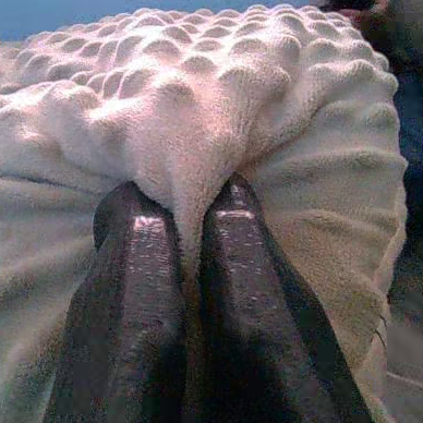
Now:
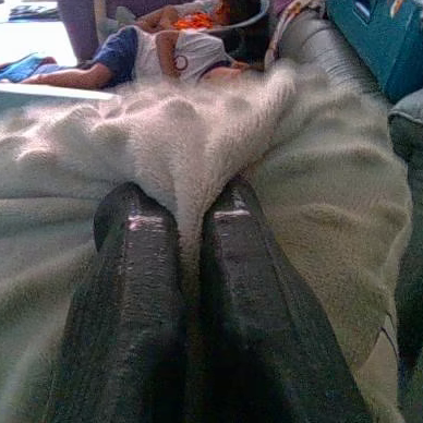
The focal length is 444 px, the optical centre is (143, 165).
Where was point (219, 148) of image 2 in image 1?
moved
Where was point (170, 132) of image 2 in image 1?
moved
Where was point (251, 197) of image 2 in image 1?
on the gripper
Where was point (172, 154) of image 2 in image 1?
moved
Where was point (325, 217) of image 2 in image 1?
moved
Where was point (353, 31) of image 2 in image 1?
out of view
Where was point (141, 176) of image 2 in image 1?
moved
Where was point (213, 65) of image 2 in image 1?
hidden
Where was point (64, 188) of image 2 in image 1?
moved
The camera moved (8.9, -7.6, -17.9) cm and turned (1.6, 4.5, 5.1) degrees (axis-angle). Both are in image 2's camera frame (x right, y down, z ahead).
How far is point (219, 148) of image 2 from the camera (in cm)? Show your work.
Same point in image 1: it moved, so can't triangulate
Estimated depth ≈ 9.0 cm
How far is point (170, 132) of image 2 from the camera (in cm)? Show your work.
Same point in image 1: it moved, so can't triangulate
Estimated depth ≈ 9.1 cm
